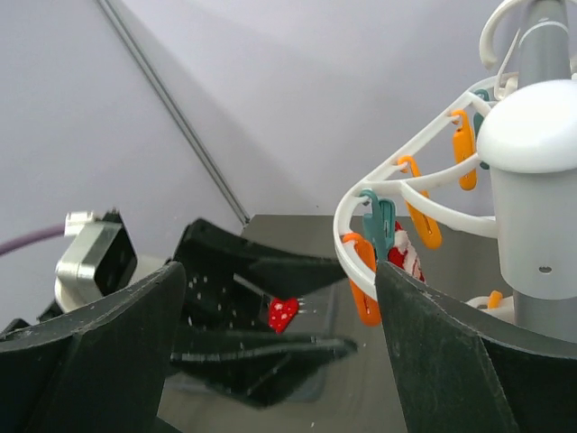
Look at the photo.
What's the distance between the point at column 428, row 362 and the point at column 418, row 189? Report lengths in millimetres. 157 millimetres
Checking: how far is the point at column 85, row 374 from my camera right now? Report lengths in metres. 0.073 metres
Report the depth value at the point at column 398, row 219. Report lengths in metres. 0.986 metres
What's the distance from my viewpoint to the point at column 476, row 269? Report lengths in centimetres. 76.6 centimetres
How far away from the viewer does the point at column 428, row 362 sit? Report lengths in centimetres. 9.4 centimetres
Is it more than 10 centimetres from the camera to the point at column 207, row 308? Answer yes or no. yes
